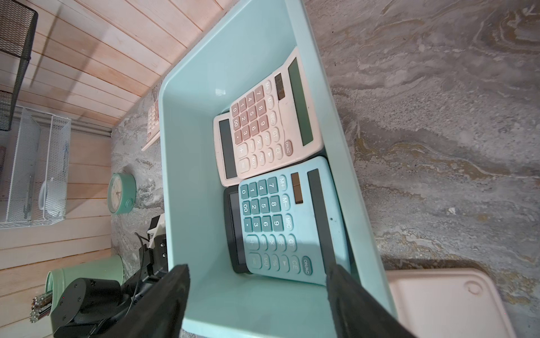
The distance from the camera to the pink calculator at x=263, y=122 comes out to 10.2 inches.
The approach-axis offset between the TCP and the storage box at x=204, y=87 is 9.5 inches.
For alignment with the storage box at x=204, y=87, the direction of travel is left.
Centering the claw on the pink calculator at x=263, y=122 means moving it 0.1 inches right and 0.9 inches up.
